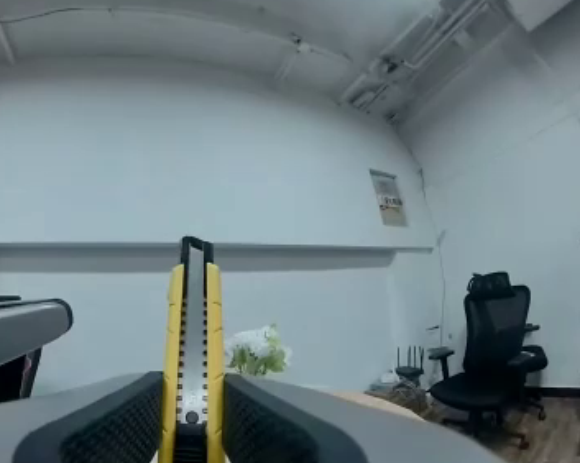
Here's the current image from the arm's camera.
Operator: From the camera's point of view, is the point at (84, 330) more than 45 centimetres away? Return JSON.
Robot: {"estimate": true}
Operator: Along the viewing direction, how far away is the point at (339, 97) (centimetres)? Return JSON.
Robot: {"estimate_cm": 259.8}
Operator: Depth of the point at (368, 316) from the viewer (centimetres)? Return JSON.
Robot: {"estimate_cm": 208.3}
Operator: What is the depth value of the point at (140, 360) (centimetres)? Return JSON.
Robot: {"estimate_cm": 107.9}
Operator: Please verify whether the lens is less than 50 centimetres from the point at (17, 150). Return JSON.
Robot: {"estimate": false}
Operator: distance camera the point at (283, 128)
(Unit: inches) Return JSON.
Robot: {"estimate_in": 80.2}
